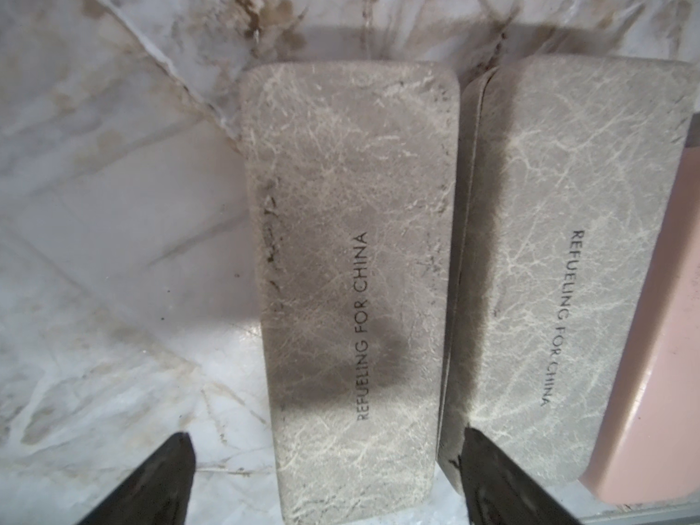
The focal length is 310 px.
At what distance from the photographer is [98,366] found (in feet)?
0.39

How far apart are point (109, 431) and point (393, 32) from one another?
19.2 cm

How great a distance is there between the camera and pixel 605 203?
0.11m

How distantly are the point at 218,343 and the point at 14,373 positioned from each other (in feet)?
0.26

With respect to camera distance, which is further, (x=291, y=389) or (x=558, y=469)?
(x=558, y=469)

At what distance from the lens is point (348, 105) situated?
0.287ft

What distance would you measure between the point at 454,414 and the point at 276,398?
7.4 cm

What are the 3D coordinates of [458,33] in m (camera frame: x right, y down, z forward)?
(0.040, -0.080, 0.121)

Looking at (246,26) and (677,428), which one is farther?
(677,428)

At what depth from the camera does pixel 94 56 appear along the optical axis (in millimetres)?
97

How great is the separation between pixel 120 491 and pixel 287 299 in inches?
2.30

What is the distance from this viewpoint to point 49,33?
0.09 m

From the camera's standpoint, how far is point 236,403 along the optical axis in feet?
0.45

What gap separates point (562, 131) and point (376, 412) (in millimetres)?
106

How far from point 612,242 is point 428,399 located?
0.270 ft

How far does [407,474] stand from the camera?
12.6 centimetres

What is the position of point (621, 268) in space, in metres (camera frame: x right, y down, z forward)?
(0.097, 0.002, 0.120)

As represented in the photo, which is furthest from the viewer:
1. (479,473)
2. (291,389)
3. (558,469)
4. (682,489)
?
(682,489)

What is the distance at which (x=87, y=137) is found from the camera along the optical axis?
3.98 inches

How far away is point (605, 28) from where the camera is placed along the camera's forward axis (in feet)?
0.44

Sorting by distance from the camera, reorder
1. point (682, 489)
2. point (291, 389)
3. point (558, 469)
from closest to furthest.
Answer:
1. point (291, 389)
2. point (558, 469)
3. point (682, 489)

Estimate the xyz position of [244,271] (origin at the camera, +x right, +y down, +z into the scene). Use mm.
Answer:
(-44, 4, 124)
